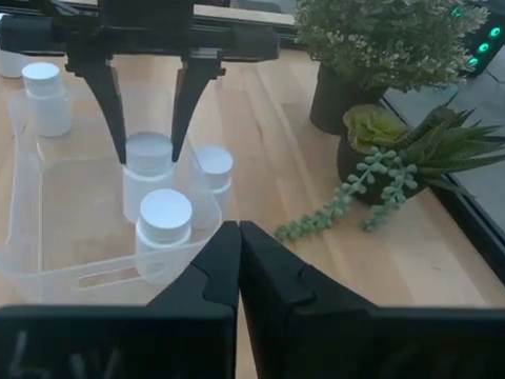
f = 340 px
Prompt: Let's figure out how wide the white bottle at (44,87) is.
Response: 3.8 cm.

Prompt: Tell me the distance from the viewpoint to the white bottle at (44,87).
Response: 34.2 cm.

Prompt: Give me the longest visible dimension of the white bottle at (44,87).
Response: 7.6 cm.

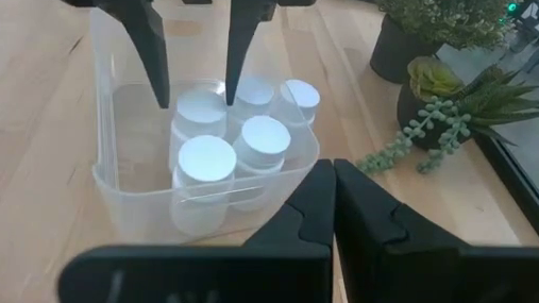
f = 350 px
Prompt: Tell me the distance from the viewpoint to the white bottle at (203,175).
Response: 20.5 cm.

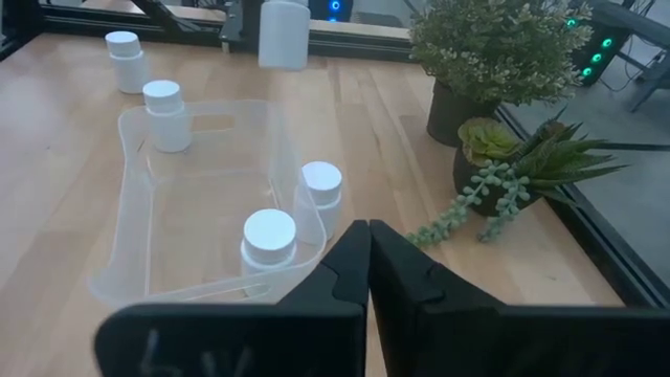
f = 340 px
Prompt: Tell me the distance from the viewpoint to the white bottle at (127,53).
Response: 42.9 cm.

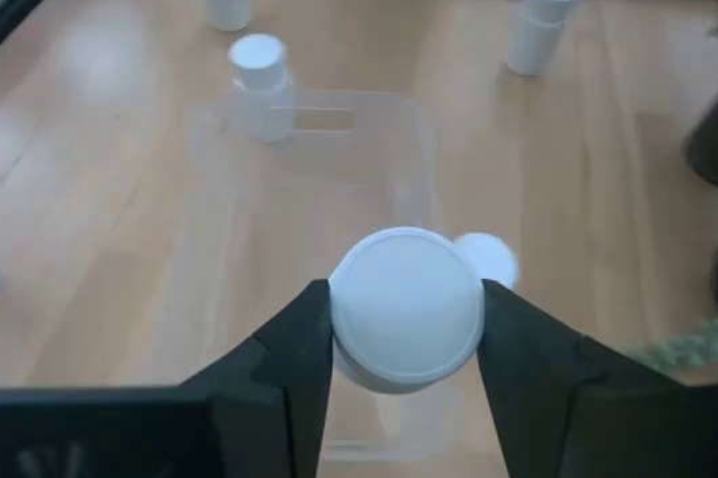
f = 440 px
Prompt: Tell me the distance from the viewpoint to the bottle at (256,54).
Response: 29.0 cm.

